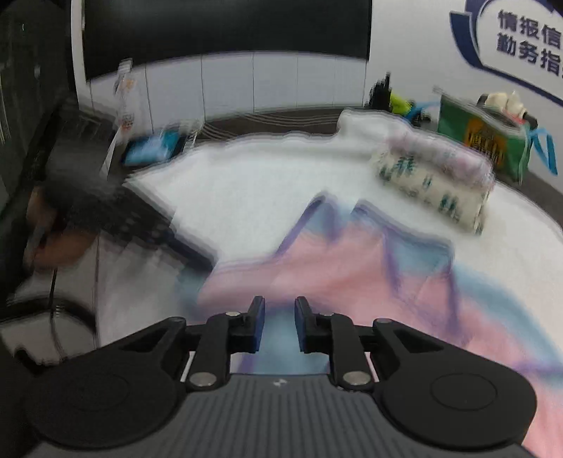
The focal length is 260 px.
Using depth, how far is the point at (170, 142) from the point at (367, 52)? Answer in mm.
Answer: 2474 mm.
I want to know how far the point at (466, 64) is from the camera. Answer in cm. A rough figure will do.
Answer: 157 cm.
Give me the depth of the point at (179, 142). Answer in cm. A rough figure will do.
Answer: 46 cm.
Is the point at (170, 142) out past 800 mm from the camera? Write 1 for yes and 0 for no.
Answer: 0
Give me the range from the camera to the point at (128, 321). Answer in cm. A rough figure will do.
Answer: 19 cm.
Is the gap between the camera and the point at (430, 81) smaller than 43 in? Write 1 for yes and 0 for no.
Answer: 0
